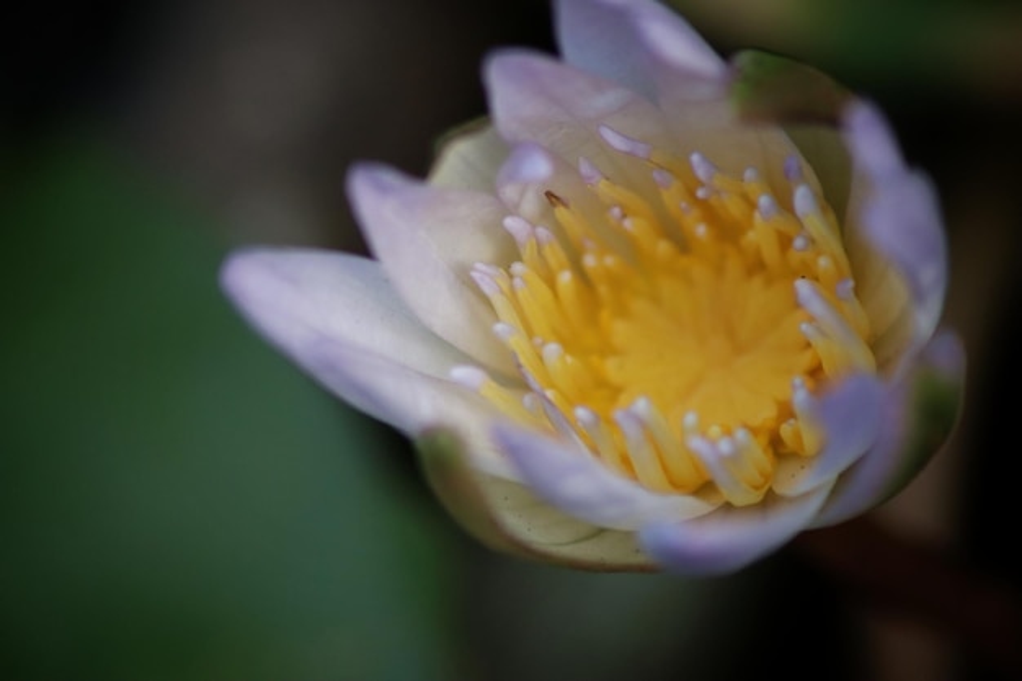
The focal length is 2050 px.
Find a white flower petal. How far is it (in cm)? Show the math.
Location: (359, 342)
Endpoints: (235, 253), (513, 476)
Apparent size = √((513 − 235)² + (476 − 253)²) = 356 px
Physical size ≈ 3.0 cm
Distance from the camera = focal length × physical size ÷ apparent size = 2050 × 3.0 ÷ 356 = 17.3 cm
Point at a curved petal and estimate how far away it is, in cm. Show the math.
Location: (897, 213)
Endpoints: (856, 103), (936, 327)
Apparent size = √((936 − 856)² + (327 − 103)²) = 238 px
Physical size ≈ 1.7 cm
Distance from the camera = focal length × physical size ÷ apparent size = 2050 × 1.7 ÷ 238 = 14.6 cm
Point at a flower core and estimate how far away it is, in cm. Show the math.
Location: (678, 320)
Endpoints: (492, 304), (867, 337)
Apparent size = √((867 − 492)² + (337 − 304)²) = 376 px
Physical size ≈ 3.3 cm
Distance from the camera = focal length × physical size ÷ apparent size = 2050 × 3.3 ÷ 376 = 18.0 cm
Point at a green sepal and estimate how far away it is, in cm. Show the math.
Location: (926, 423)
Endpoints: (882, 502), (949, 373)
Apparent size = √((949 − 882)² + (502 − 373)²) = 145 px
Physical size ≈ 1.1 cm
Distance from the camera = focal length × physical size ÷ apparent size = 2050 × 1.1 ÷ 145 = 15.6 cm
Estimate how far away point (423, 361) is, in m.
0.177
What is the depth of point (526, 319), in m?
0.182
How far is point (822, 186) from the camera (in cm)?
17.4
